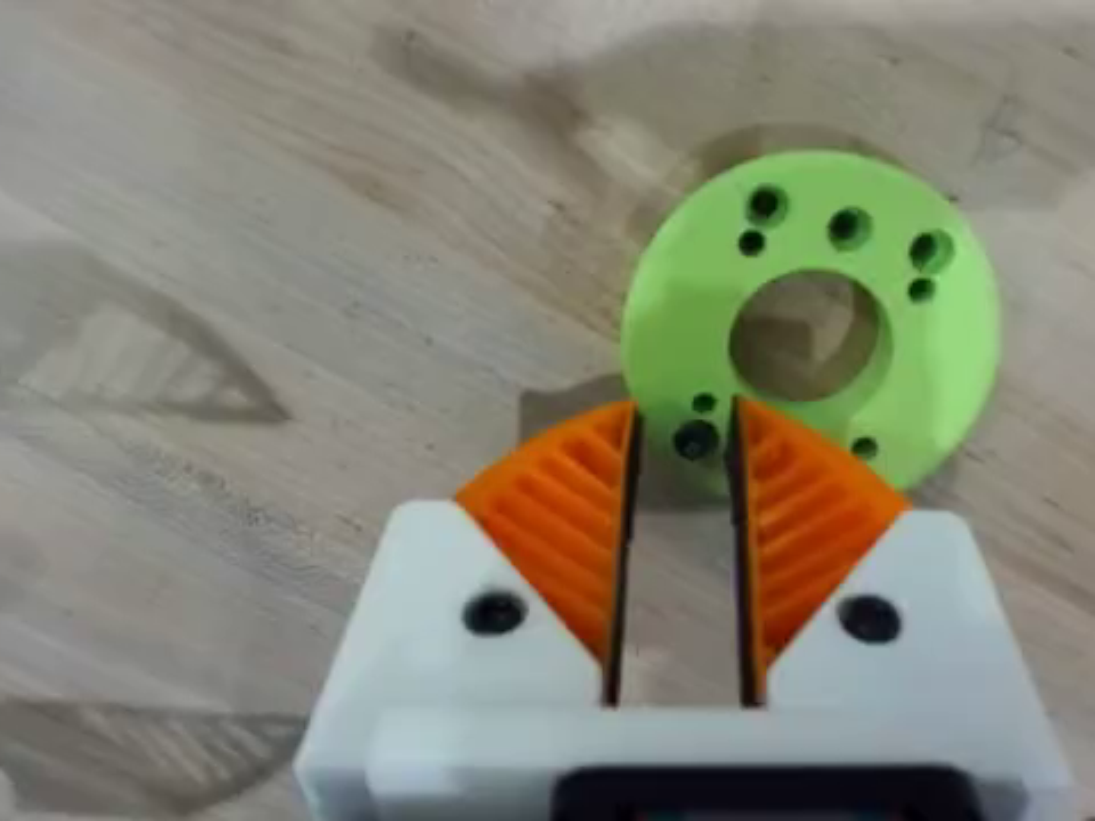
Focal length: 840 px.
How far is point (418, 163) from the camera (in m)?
0.205
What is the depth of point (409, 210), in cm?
20.9
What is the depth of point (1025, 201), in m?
0.202
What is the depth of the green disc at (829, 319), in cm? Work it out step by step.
True span ≈ 8.7 cm
Edges: (622, 328), (1000, 313)
Apparent span = √((1000 - 622)² + (328 - 313)²) = 378 px
Distance from the camera = focal length × true span / apparent span = 840 × 8.7 / 378 = 19.3 cm
